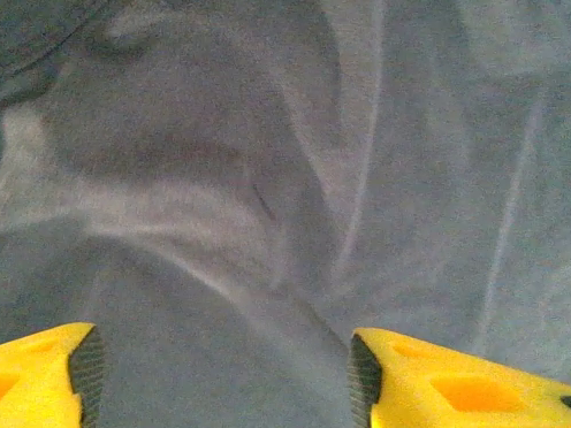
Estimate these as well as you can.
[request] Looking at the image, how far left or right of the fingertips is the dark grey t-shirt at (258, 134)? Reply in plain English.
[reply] Seen from the wrist camera, the dark grey t-shirt at (258, 134) is offset from the fingertips by 1.4 centimetres to the right.
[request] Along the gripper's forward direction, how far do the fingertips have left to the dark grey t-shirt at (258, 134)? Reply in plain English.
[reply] Along the tool axis, the dark grey t-shirt at (258, 134) sits beyond the tool tip by 11.8 centimetres.
